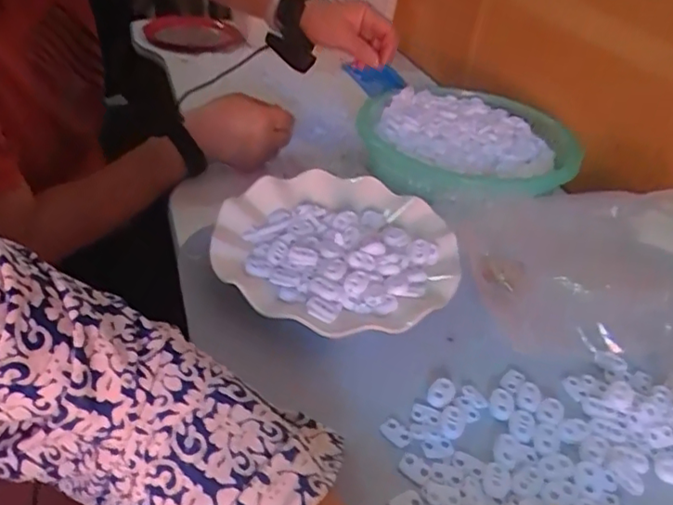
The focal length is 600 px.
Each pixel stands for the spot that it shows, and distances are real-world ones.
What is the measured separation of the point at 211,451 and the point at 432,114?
564 mm

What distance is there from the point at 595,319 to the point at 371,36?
45.4cm

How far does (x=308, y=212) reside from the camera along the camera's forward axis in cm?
49.2

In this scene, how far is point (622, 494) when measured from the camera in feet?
1.12

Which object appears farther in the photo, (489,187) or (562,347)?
(489,187)

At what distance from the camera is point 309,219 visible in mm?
488

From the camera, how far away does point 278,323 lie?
1.288 ft

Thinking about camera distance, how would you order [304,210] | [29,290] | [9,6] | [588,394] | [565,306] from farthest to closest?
[9,6], [304,210], [565,306], [588,394], [29,290]

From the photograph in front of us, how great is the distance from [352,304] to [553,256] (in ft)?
0.77

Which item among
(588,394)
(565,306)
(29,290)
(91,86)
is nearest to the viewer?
(29,290)

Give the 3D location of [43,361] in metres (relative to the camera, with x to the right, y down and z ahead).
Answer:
(-0.124, 0.046, 0.253)

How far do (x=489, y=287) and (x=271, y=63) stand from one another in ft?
2.29

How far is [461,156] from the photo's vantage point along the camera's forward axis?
0.69m

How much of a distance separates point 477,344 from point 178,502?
23.6cm

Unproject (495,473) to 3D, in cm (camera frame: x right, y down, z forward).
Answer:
(9.1, 12.7, 34.3)

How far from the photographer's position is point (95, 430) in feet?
0.91

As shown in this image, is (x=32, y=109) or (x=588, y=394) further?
(x=32, y=109)

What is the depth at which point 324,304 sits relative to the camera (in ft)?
1.35

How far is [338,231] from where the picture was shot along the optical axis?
0.47m

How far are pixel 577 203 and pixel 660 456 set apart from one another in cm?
28.9

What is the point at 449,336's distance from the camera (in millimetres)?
431

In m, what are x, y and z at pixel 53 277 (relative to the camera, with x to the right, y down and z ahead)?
(-0.128, 0.011, 0.271)

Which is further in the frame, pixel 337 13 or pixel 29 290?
pixel 337 13
